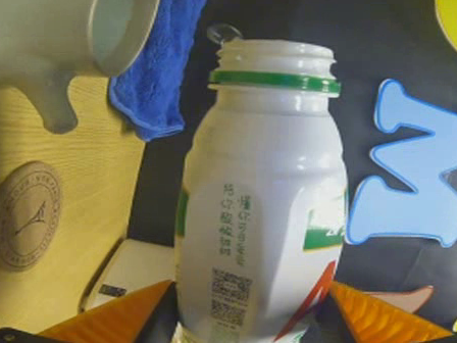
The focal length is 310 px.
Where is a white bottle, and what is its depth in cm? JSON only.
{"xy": [261, 201], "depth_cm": 8.7}
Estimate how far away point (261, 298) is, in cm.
9.9
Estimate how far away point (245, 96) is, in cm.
8.9
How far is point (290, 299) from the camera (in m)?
0.102
